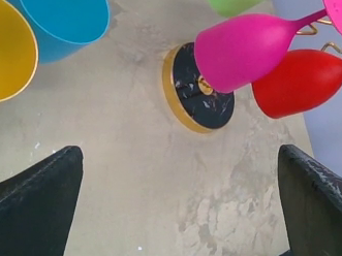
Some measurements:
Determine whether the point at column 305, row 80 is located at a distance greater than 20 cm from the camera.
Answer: Yes.
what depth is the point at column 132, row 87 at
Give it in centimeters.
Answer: Maybe 58.1 cm.
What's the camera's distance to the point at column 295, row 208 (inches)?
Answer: About 4.8 in.
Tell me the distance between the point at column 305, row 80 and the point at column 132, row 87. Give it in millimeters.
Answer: Looks like 261 mm.
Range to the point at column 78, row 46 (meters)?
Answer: The point at column 78, row 46 sits about 0.336 m away.
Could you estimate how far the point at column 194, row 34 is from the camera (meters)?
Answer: Maybe 0.708 m.
